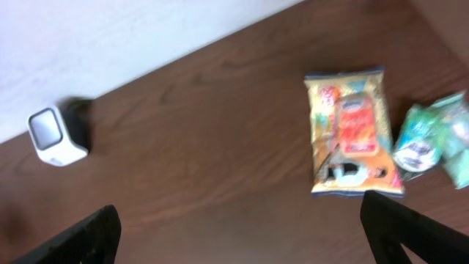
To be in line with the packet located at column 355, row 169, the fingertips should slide 7.3in to the right.
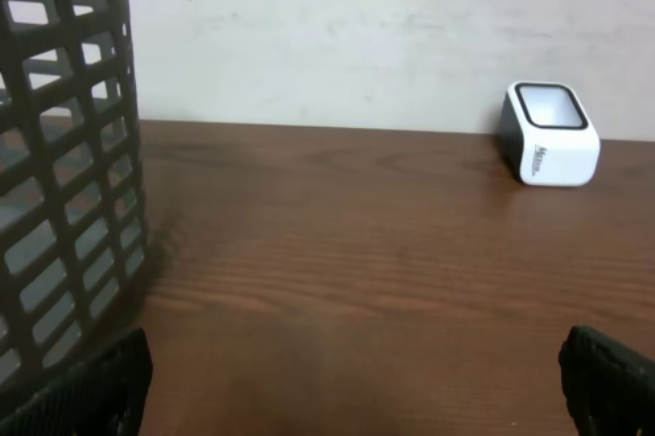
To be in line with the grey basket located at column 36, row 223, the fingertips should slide 5.5in to the left.
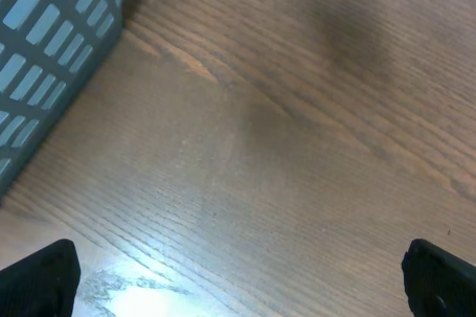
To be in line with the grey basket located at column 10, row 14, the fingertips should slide 4.7in to the left.
